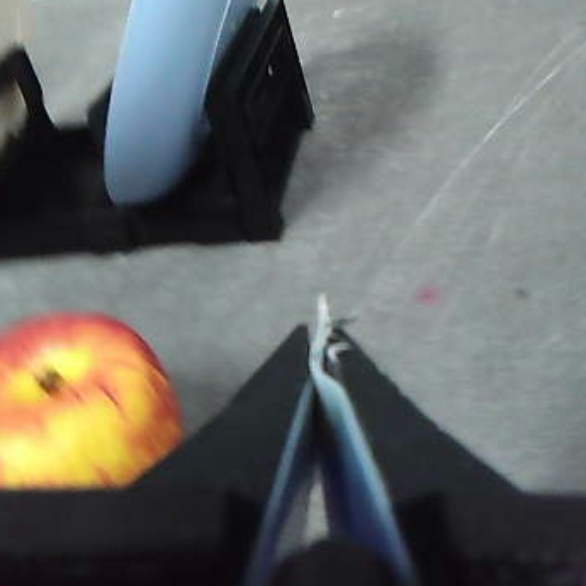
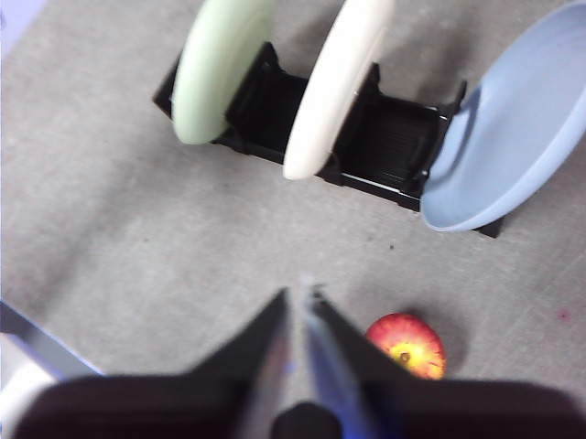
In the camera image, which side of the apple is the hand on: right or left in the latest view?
Left.
